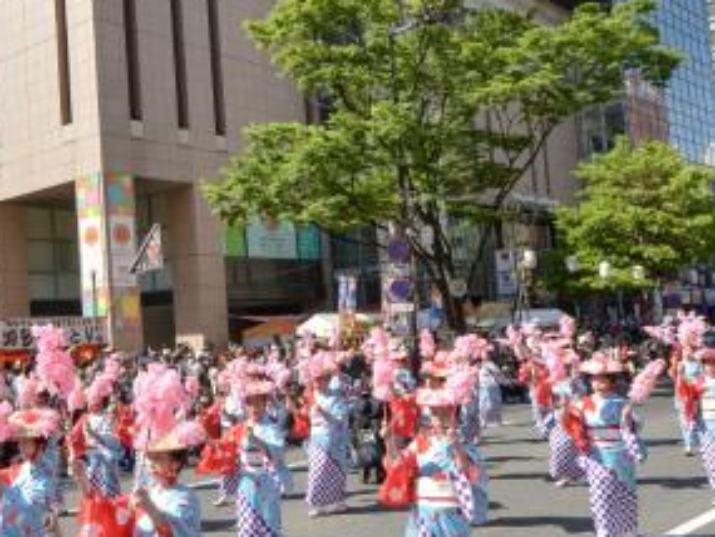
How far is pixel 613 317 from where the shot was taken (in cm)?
5760

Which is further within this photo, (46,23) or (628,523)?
(46,23)

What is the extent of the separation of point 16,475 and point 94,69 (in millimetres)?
31260

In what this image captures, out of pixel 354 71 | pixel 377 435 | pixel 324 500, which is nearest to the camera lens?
pixel 324 500

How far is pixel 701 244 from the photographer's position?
38341 mm

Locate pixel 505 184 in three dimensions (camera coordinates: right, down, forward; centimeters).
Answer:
(315, -189, 2312)

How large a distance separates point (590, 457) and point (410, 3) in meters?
13.3

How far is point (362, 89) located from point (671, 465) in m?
10.7

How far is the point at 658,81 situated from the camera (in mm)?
24411

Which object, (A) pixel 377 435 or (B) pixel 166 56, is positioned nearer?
(A) pixel 377 435

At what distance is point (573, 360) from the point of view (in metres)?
13.3

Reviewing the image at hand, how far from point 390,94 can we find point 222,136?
1988 centimetres

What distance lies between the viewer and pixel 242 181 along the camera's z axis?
2271cm

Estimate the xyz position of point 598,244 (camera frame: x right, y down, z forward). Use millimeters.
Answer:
(8346, -878, 37733)

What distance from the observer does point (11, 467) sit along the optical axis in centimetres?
703

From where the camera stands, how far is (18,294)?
4016 cm

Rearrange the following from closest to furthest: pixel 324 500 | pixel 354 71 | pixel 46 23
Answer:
pixel 324 500, pixel 354 71, pixel 46 23

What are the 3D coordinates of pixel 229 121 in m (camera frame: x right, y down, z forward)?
(-5.54, -6.22, 41.56)

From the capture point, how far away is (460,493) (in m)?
7.38

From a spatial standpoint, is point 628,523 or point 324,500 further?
point 324,500

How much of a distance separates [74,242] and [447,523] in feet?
126

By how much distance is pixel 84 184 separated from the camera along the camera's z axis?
3588 cm

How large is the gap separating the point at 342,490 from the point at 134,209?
27.5m
